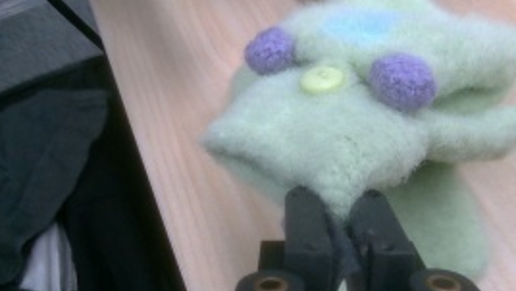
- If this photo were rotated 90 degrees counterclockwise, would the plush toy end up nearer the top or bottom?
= top
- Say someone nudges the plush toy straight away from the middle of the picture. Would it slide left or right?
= right
